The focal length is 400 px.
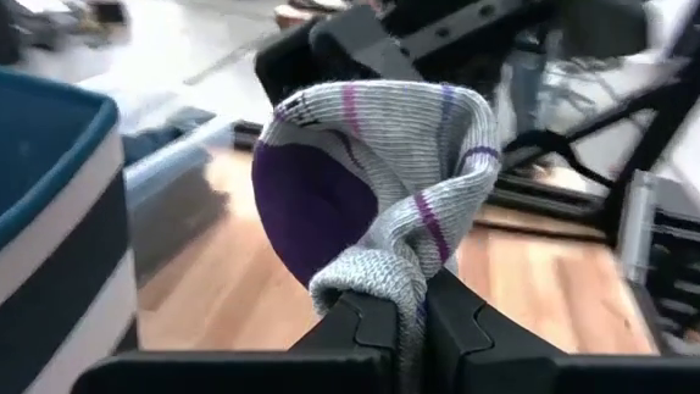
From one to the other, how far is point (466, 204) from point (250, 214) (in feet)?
1.693

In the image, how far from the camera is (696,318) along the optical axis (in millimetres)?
666

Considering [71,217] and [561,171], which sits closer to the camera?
[71,217]

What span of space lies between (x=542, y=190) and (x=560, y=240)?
11.1cm

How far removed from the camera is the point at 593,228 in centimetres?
62.6

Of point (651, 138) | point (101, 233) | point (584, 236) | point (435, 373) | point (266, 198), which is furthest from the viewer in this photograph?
point (584, 236)

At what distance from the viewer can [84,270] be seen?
0.220 metres

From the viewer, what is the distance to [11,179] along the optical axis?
0.857ft

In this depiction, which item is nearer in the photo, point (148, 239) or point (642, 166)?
point (148, 239)

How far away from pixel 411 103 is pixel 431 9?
0.390 feet

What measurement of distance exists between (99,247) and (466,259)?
1.454ft

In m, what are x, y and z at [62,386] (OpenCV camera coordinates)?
(-0.165, 0.109, 0.227)

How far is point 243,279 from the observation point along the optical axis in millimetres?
471

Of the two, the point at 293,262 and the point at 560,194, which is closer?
the point at 293,262

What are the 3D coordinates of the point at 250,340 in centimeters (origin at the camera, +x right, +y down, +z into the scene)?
(-10.2, 14.8, 40.5)

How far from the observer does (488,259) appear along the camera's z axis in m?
0.549

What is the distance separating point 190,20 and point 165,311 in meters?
4.247

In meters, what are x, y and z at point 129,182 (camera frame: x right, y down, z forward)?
(-0.193, -0.013, 0.353)

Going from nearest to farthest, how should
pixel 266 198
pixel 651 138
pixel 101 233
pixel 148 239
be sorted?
pixel 266 198 < pixel 101 233 < pixel 148 239 < pixel 651 138

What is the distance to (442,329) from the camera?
0.220 ft

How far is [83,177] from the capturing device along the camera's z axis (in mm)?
196

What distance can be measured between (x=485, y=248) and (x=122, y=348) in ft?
1.504

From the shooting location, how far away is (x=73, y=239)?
0.201 m
